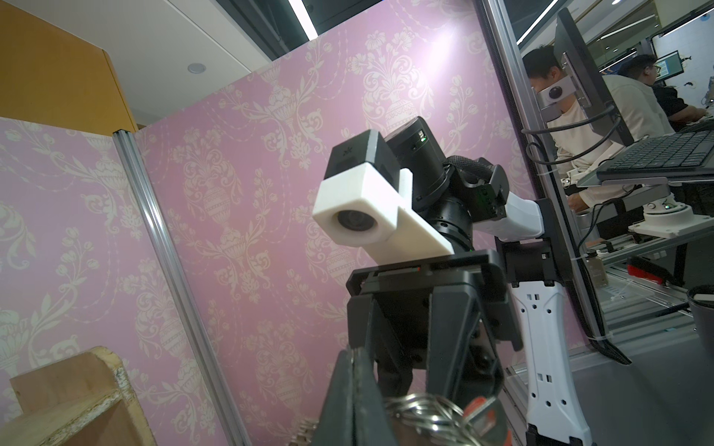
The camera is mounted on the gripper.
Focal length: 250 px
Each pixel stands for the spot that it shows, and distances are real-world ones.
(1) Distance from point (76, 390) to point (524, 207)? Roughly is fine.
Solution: About 65 centimetres.
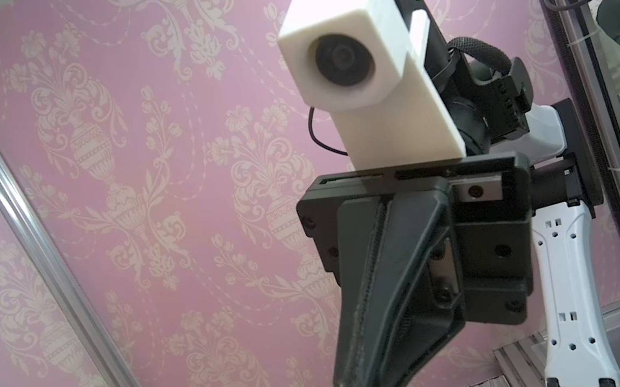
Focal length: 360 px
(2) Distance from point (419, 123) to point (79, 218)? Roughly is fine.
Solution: About 79 centimetres.
